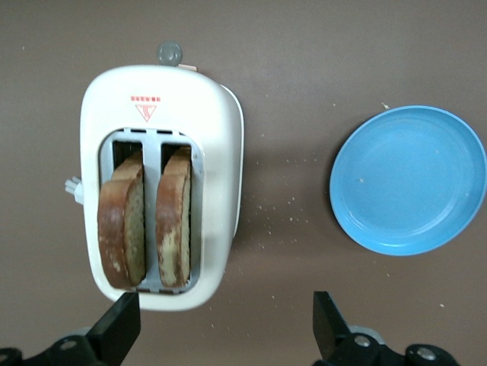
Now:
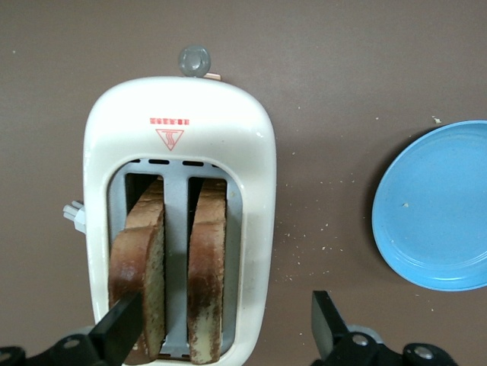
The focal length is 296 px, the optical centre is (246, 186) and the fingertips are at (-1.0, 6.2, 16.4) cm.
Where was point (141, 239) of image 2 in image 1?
[123, 186]
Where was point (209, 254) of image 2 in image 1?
[171, 194]
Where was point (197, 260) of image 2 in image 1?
[162, 198]
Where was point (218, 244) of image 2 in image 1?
[178, 187]
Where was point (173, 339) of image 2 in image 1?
[151, 277]
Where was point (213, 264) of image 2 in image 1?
[173, 201]
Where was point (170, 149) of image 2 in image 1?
[146, 120]
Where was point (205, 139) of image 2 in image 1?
[173, 112]
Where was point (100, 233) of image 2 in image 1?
[92, 188]
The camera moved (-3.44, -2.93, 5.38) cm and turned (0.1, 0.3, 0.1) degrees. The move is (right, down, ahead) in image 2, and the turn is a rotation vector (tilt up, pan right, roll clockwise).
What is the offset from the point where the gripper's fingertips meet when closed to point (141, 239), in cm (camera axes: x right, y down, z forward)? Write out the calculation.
In image 1: (123, 186)
Lens distortion: small
With the camera's turn undone = (123, 186) rotated by (-0.1, -0.3, -0.1) degrees = (121, 187)
Parallax in y = 187 - 239 = -52 px
Pixels from centre = 187 - 186 = 1 px
Depth = (focal length × move down - pixels from centre × move ahead) / parallax = (296 × (-2.93) - 1 × 5.38) / (-52) = (-867.28 - 5.38) / (-52) = -872.66 / (-52) = 16.8 cm
Right of the camera = (x - centre x) × depth / focal length = (141 - 246) × 16.8 / 296 = -6.0 cm
Down from the camera = (y - centre y) × depth / focal length = (239 - 186) × 16.8 / 296 = 3.0 cm
From the fingertips = (right, down, depth) - fingertips = (-6.0, 3.0, 16.8) - (-1.0, 6.2, 16.4) = (-5.0, -3.2, 0.4) cm
Between the fingers? no
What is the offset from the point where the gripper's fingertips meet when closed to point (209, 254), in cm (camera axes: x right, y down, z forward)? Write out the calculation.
In image 1: (171, 194)
Lens distortion: small
With the camera's turn undone = (171, 194) rotated by (-0.1, -0.3, -0.1) degrees = (169, 195)
Parallax in y = 195 - 254 = -59 px
Pixels from centre = 195 - 186 = 9 px
Depth = (focal length × move down - pixels from centre × move ahead) / parallax = (296 × (-2.93) - 9 × 5.38) / (-59) = (-867.28 - 48.42) / (-59) = -915.7 / (-59) = 15.5 cm
Right of the camera = (x - centre x) × depth / focal length = (209 - 246) × 15.5 / 296 = -1.9 cm
Down from the camera = (y - centre y) × depth / focal length = (254 - 186) × 15.5 / 296 = 3.6 cm
From the fingertips = (right, down, depth) - fingertips = (-1.9, 3.6, 15.5) - (-1.0, 6.2, 16.4) = (-0.9, -2.6, -0.9) cm
Between the fingers? no
